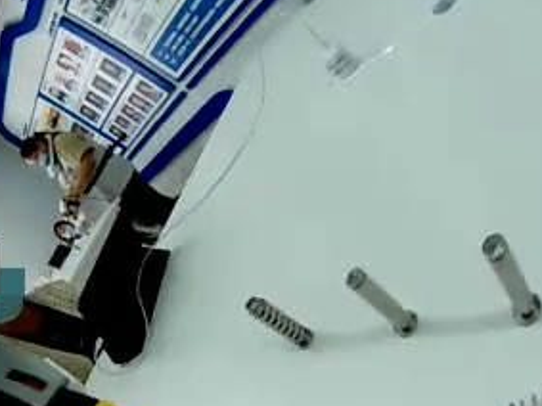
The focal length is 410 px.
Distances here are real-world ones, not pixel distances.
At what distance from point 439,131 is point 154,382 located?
1.351 ft

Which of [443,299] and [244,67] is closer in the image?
[443,299]

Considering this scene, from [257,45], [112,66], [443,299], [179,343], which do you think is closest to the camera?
[443,299]

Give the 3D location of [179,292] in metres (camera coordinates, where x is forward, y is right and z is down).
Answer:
(0.555, -0.130, 0.127)

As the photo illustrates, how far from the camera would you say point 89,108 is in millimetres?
3379

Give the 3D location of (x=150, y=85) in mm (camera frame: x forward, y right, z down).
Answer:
(3003, -906, -955)

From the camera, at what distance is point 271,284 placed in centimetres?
38.1

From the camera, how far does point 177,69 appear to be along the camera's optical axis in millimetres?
2824

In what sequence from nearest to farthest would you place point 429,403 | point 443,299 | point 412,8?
1. point 429,403
2. point 443,299
3. point 412,8

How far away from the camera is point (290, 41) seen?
37.67 inches

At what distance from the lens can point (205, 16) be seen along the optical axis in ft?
7.864

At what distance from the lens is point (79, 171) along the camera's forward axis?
89.04 inches

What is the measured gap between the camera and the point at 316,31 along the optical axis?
0.808 metres

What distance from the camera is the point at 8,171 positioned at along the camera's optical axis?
4.116m

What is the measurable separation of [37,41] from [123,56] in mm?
831

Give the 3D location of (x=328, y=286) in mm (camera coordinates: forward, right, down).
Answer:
(314, 47, 64)

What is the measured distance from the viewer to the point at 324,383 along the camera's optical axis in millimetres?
249

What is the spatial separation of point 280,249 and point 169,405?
0.201 metres

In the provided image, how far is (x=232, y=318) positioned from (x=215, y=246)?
174 mm

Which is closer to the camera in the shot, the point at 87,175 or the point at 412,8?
the point at 412,8

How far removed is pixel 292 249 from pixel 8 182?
189.90 inches

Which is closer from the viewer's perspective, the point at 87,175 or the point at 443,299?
the point at 443,299

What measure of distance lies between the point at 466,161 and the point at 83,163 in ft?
7.820
